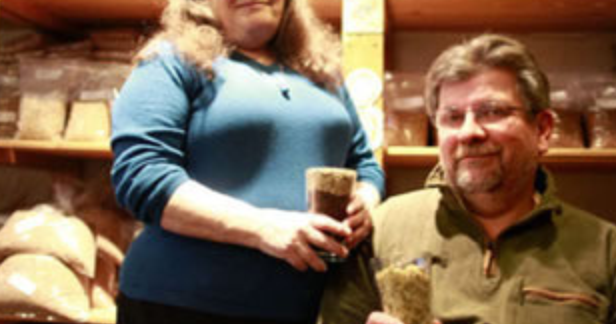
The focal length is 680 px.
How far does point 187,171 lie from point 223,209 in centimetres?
19

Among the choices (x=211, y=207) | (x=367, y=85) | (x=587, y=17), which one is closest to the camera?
(x=211, y=207)

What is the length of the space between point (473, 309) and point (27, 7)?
6.06 ft

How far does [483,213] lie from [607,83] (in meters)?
0.96

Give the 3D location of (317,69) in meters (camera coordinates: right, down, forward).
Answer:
(0.02, -0.22, 1.59)

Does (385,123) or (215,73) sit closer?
(215,73)

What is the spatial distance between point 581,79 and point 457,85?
0.95 meters

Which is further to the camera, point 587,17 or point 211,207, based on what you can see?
point 587,17

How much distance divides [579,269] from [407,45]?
4.74 feet

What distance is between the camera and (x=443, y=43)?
262 cm

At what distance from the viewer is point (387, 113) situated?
2.19 metres

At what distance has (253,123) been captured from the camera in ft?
4.66

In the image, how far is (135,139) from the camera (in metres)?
1.37

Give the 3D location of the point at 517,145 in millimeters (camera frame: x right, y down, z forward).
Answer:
(429, -35, 1386)

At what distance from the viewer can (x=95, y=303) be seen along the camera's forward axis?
7.36 feet

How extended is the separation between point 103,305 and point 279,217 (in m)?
1.18

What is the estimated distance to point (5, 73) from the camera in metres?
2.39

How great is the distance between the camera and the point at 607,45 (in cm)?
254

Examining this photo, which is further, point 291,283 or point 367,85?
point 367,85

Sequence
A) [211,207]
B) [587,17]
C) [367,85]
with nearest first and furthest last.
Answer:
[211,207] → [367,85] → [587,17]

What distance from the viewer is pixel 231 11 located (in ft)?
4.98

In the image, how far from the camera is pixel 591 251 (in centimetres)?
137

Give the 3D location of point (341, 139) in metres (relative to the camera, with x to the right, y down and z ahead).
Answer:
(0.07, -0.05, 1.52)
